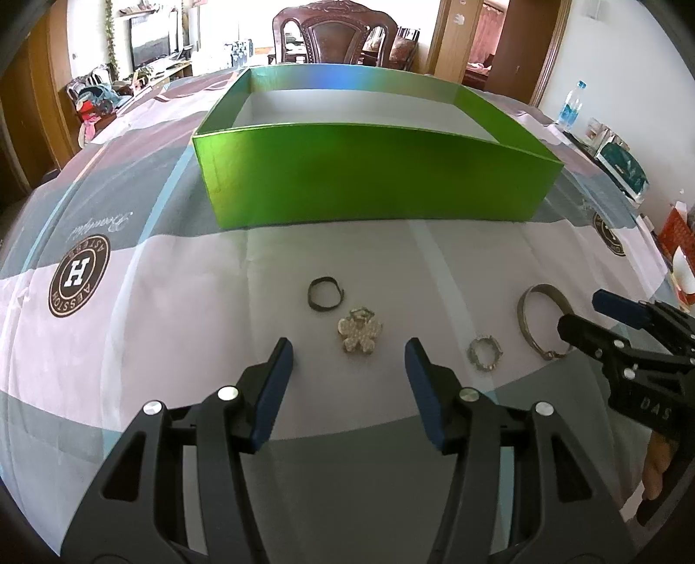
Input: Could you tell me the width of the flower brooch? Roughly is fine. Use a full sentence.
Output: To grasp the flower brooch, the gripper must open about 1 in.
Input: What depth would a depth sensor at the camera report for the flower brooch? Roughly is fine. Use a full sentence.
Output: By my estimate, the flower brooch is 5 in from the camera.
